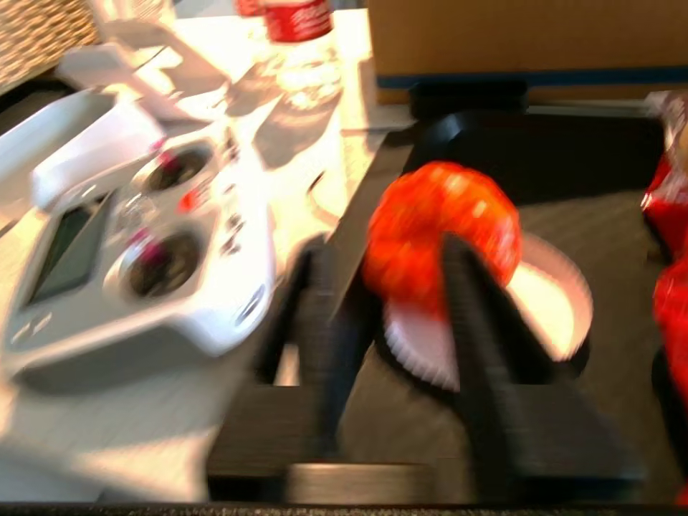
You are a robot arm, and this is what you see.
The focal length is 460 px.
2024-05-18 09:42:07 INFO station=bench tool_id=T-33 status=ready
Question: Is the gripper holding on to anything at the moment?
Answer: It doesn't appear to be holding anything, though a blurry orange-red object lies just beyond its fingers.

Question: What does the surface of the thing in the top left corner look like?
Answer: It has a tan, woven, basket-like texture.

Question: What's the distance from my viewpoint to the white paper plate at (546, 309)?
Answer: Estimated at 9.9 inches.

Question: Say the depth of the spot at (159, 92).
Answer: The camera is 17.9 inches from the spot at (159, 92).

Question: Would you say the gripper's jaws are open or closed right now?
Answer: Open

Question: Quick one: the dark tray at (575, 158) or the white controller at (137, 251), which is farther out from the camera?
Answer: Probably the dark tray.

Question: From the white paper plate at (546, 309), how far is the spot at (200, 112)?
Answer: Roughly 15.5 inches in a straight line.

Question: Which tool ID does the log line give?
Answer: The log line gives the tool ID as T-33.

